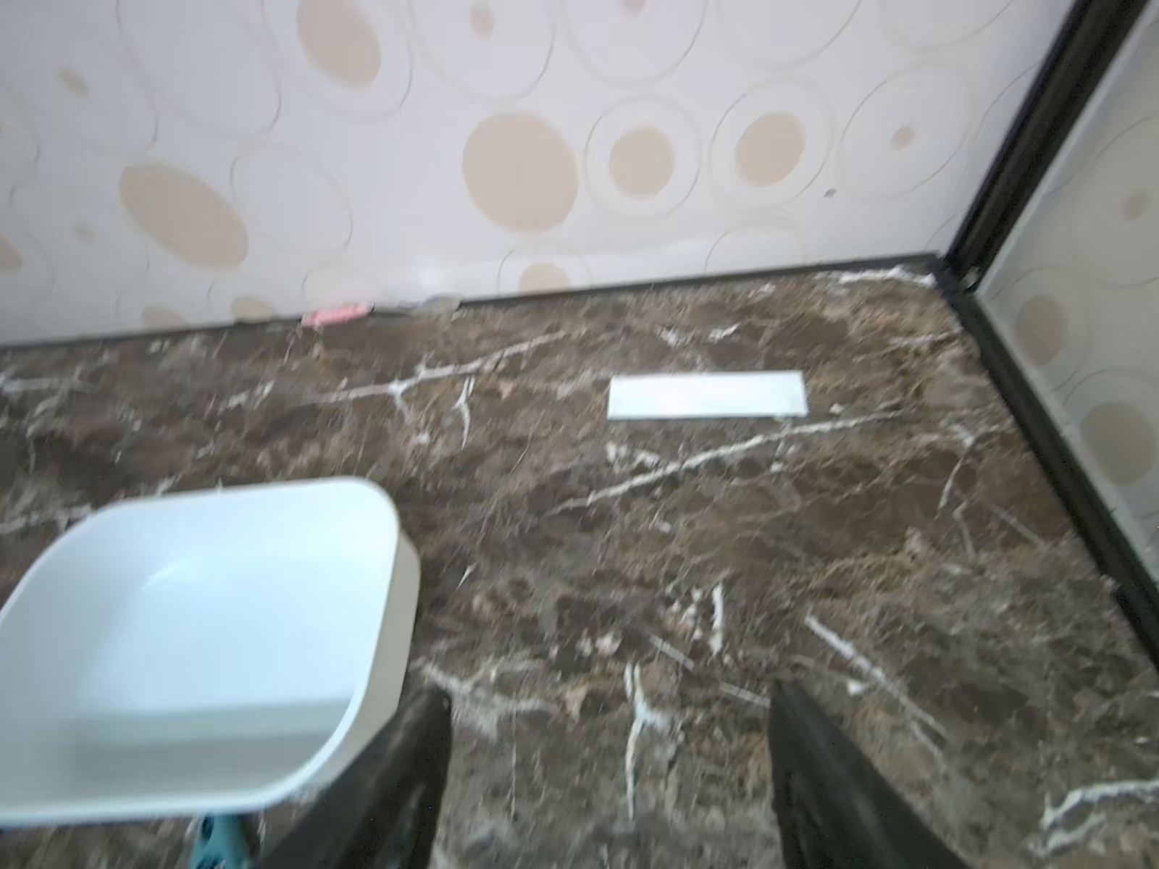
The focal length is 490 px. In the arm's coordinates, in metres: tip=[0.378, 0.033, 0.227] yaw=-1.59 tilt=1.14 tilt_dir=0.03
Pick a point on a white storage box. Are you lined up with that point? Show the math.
White storage box: at (185, 671)
Where the gripper would land if it went straight down: (652, 797)
Offset right in the image ≈ -0.300 m
Offset up in the image ≈ 0.062 m
Image right, in the arm's axes = (cos(yaw), sin(yaw)) = (cos(-1.59), sin(-1.59)) = (-0.019, -1.000)
Image up, in the arm's axes = (-sin(yaw), cos(yaw)) = (1.000, -0.019)
Move = offset right * image right + offset up * image up = -0.300 * (-0.019, -1.000) + 0.062 * (1.000, -0.019) = (0.068, 0.299) m
Goal = tip + move = (0.378, 0.033) + (0.068, 0.299) = (0.446, 0.332) m
Distance to move = sqrt(0.068^2 + 0.299^2) = 0.307 m
Lined up (within 0.02 m)? 0.307 >= 0.02, so no
